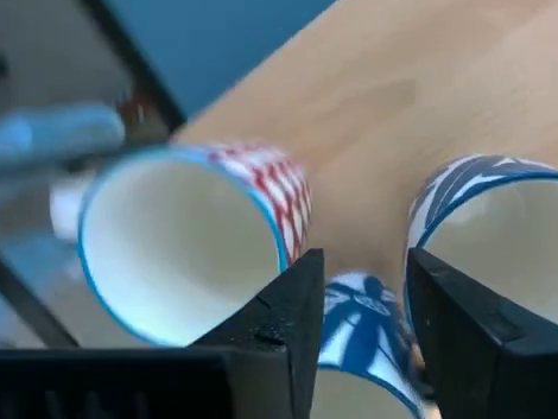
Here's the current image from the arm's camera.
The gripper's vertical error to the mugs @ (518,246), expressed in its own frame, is 4 centimeters down.
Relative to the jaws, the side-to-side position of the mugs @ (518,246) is 9 centimeters right.
